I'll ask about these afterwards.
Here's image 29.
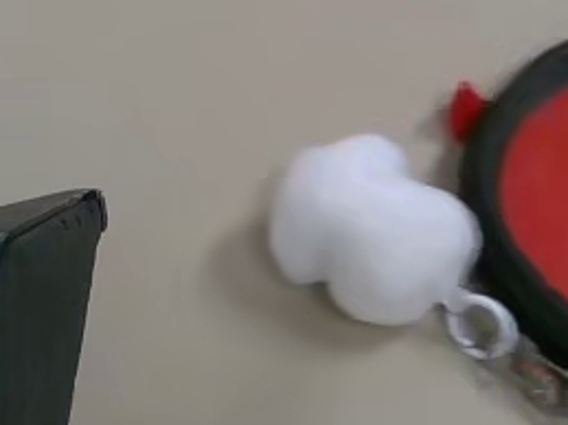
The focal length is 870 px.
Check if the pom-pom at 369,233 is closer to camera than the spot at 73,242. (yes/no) no
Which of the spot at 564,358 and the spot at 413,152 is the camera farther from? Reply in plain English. That's the spot at 413,152.
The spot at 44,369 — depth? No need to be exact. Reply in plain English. Approximately 8 cm.
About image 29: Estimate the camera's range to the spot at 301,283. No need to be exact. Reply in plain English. That's 28 cm.
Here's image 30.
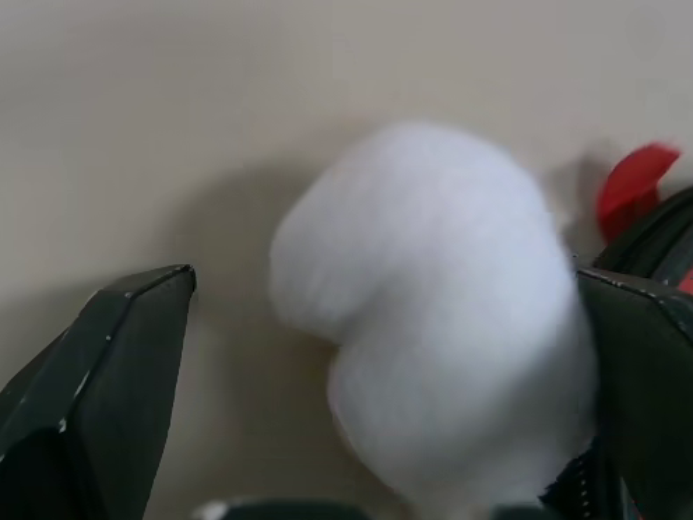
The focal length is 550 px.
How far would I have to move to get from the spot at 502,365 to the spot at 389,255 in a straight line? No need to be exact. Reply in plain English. Best guess: 2 cm.
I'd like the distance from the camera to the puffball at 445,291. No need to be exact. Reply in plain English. About 8 cm from the camera.
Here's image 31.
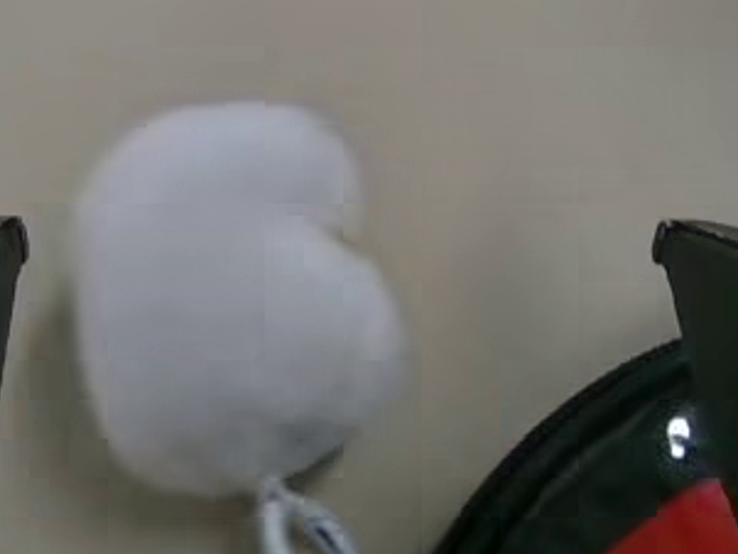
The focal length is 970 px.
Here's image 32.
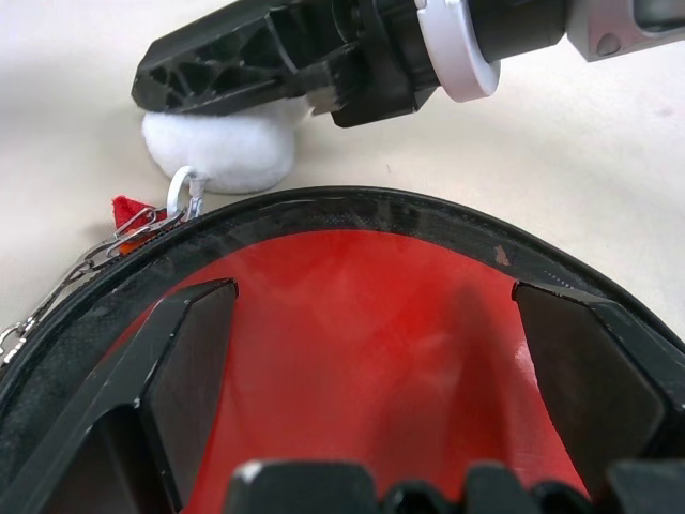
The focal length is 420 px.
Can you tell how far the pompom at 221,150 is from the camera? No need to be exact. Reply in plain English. 14 cm or so.
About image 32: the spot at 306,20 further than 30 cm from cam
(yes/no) no
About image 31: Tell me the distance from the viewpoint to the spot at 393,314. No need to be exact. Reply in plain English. Estimated at 16 cm.
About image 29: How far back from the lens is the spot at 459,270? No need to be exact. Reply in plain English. Somewhere near 26 cm.
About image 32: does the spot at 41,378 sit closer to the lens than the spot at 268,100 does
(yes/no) yes
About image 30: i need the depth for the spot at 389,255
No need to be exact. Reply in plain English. Close to 8 cm.
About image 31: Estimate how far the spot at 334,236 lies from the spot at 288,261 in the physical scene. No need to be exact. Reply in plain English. Approximately 1 cm.
